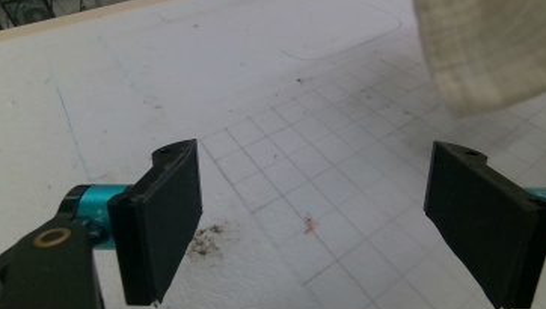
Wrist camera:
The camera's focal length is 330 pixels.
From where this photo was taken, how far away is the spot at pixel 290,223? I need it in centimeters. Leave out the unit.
17.7

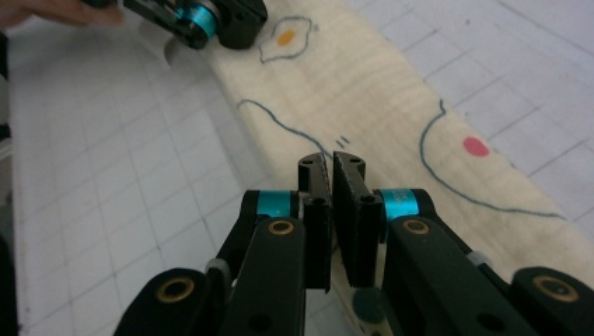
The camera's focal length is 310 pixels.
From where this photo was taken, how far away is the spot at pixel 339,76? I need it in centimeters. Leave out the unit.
12.8

